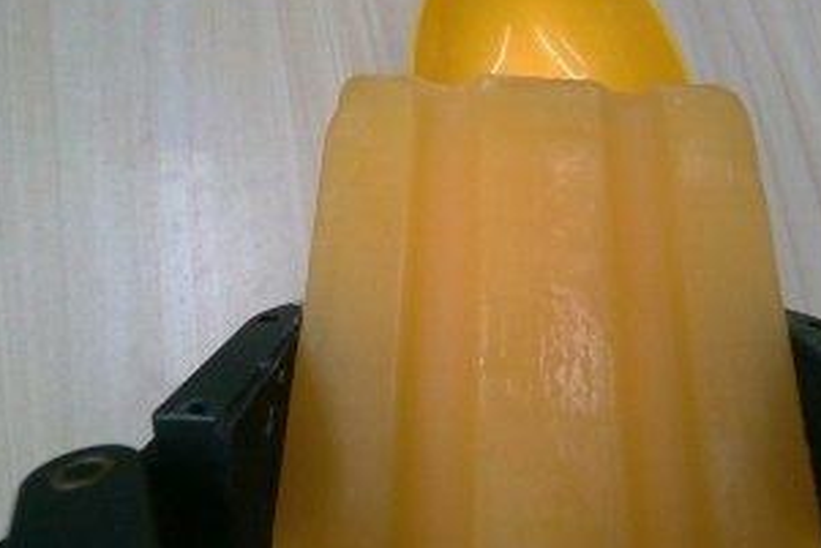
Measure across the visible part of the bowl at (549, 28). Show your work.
Real span ≈ 7.1 cm
Edge pixels: (415, 27), (666, 27)
Apparent span = 666 - 415 = 251 px
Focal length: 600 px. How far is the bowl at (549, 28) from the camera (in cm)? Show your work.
Depth = focal length × real span / apparent span = 600 × 7.1 / 251 = 17.0 cm
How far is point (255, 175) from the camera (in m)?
0.212
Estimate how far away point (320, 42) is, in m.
0.225
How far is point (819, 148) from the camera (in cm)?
22.2
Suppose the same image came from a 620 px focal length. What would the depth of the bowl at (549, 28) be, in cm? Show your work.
Depth = focal length × real span / apparent span = 620 × 7.1 / 251 = 17.5 cm
